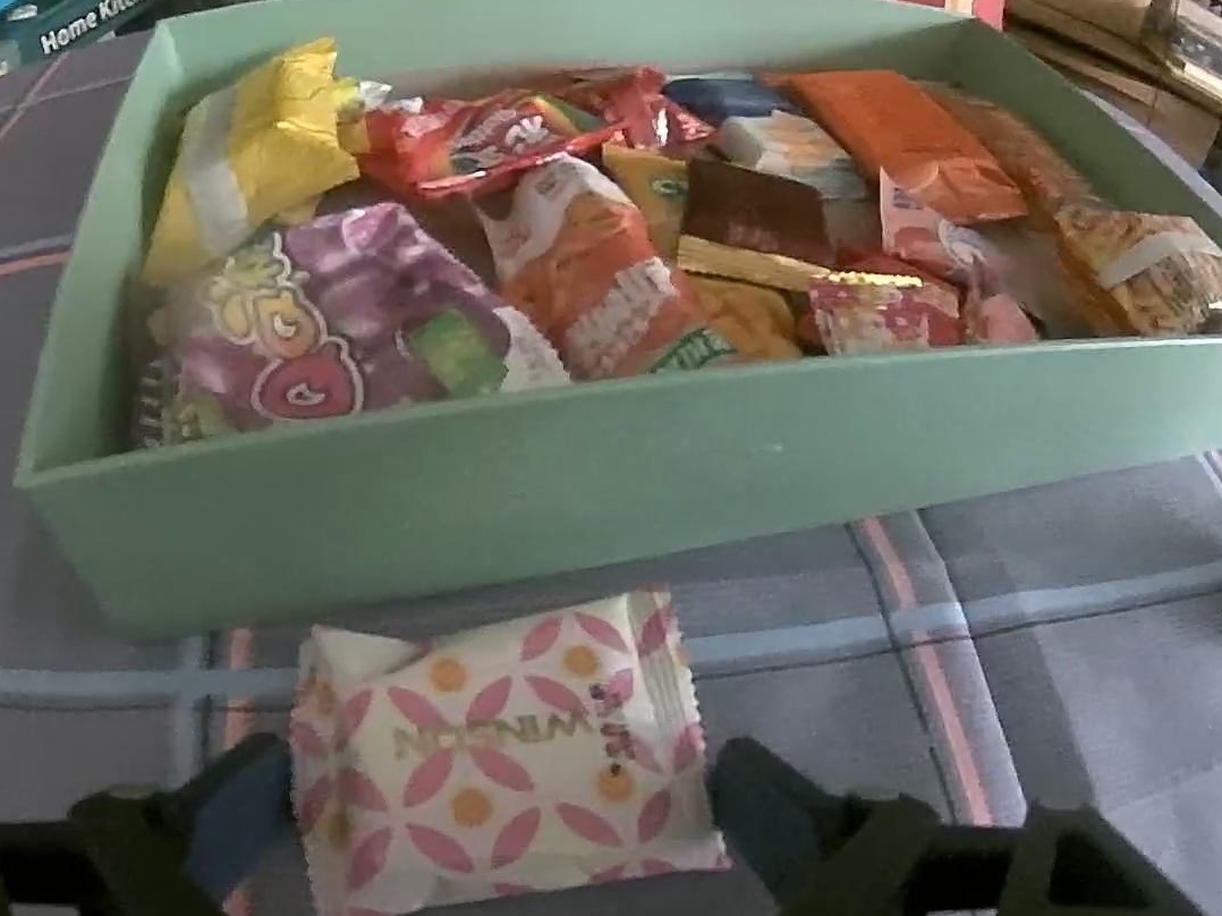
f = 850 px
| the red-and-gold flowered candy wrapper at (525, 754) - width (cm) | 4 |
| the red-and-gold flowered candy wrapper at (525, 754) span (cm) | 7 |
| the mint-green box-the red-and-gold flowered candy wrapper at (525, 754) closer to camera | red-and-gold flowered candy wrapper |
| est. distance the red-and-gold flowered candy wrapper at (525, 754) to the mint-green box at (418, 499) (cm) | 5 |
